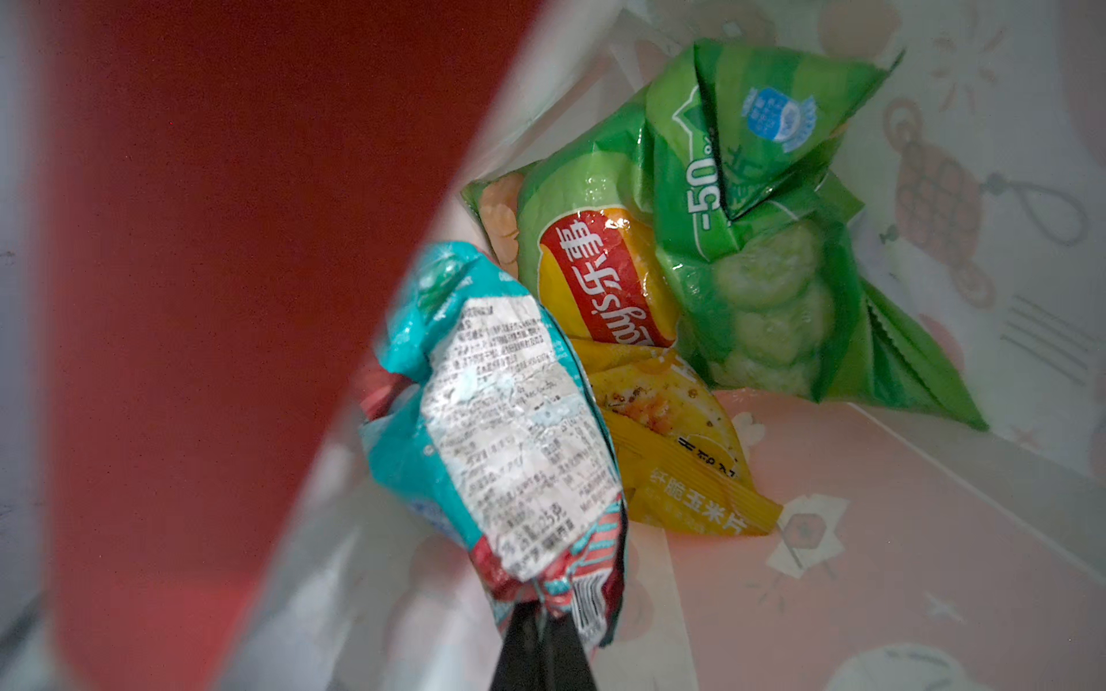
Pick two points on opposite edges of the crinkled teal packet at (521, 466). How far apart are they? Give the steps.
Actual size ~ 8.5 cm
Edge pixels: (391, 312), (622, 587)
Apparent size = sqrt((622 - 391)**2 + (587 - 312)**2) = 359 px
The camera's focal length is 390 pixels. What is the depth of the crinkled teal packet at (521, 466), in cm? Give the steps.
Distance from the camera = focal length * actual size / apparent size = 390 * 8.5 / 359 = 9.2 cm
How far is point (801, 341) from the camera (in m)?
0.151
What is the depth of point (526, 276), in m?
0.177
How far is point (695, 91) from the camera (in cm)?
13.1
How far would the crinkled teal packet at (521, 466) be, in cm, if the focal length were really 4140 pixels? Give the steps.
Distance from the camera = focal length * actual size / apparent size = 4140 * 8.5 / 359 = 98.0 cm
